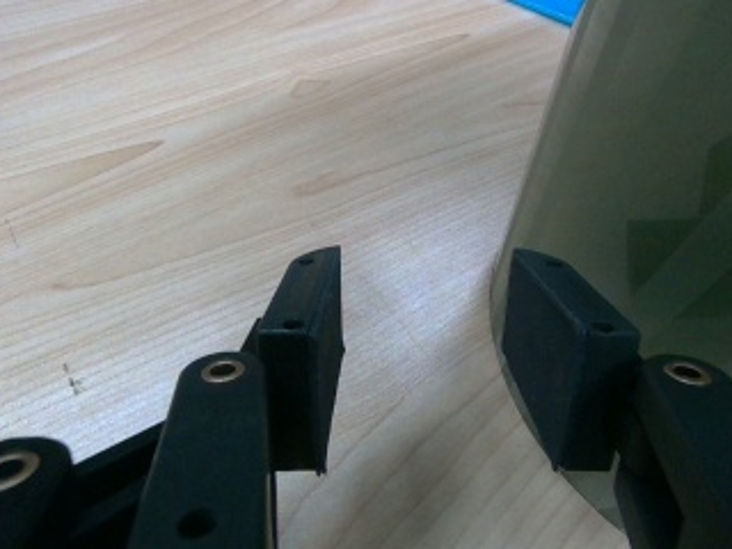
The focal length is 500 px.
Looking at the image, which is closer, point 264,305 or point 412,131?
point 264,305

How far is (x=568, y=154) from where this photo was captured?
110 millimetres

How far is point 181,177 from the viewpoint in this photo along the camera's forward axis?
20.2 centimetres

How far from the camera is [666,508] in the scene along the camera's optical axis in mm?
64

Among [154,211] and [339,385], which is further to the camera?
[154,211]

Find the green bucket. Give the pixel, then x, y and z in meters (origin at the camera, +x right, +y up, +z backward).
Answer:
(721,207), at (0.054, 0.010, -0.073)

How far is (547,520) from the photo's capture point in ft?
0.460

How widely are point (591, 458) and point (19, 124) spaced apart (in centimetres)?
24.4

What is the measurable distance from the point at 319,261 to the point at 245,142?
0.129 meters

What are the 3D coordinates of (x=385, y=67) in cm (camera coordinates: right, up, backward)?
(1.0, 10.6, -25.3)

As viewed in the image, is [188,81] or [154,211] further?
[188,81]

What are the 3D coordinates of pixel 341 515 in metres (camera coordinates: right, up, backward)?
(-0.007, -0.067, -0.138)

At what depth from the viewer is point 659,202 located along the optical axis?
87 mm

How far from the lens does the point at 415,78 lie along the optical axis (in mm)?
250

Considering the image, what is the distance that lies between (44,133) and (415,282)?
166mm

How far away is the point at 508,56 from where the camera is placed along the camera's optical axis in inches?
10.57

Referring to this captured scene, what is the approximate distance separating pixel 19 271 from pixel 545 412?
17.6cm

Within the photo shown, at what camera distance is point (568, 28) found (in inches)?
11.36
